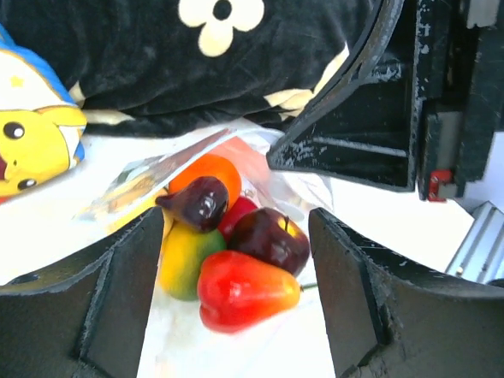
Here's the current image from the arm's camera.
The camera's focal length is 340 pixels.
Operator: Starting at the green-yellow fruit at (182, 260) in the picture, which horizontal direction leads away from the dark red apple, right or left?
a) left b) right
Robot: a
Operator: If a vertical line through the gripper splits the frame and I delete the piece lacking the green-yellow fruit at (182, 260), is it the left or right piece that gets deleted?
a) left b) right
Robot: b
